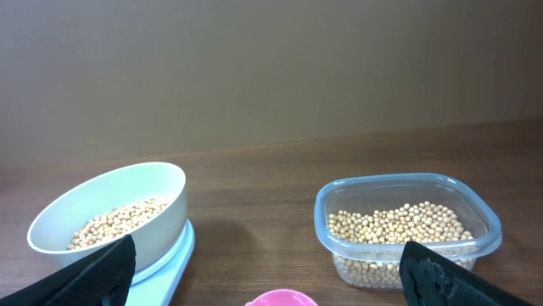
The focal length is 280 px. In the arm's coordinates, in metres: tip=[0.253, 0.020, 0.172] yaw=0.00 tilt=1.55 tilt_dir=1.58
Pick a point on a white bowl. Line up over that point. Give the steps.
White bowl: pixel (144, 181)
Spot straight below the gripper: below the picture
Error right in the picture: about -0.198 m
Error up in the picture: about 0.264 m
Picture right, in the arm's axes = (cos(yaw), sin(yaw)) = (cos(0.00), sin(0.00)) = (1.000, 0.000)
Picture up, in the arm's axes = (-sin(yaw), cos(yaw)) = (0.000, 1.000)
Move = error right * picture right + error up * picture up = -0.198 * (1.000, 0.000) + 0.264 * (0.000, 1.000) = (-0.198, 0.264) m
New position = tip + move = (0.253, 0.020) + (-0.198, 0.264) = (0.055, 0.284) m
Length of the move = sqrt((-0.198)^2 + 0.264^2) = 0.330 m
Lined up before moving (within 0.02 m)? 0.330 >= 0.02, so no
